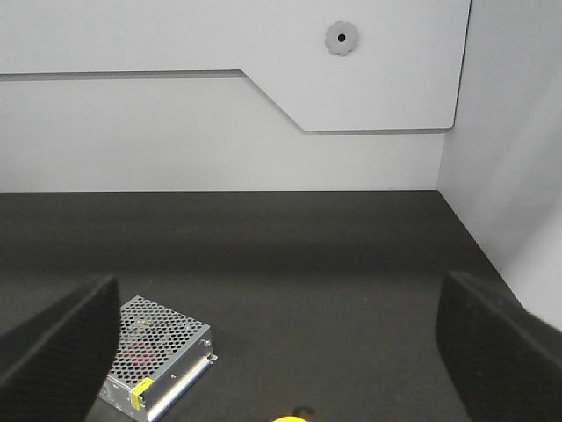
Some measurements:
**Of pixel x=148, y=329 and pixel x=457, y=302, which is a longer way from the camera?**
pixel x=148, y=329

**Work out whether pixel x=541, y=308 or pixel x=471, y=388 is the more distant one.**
pixel x=541, y=308

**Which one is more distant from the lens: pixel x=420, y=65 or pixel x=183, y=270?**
pixel x=420, y=65

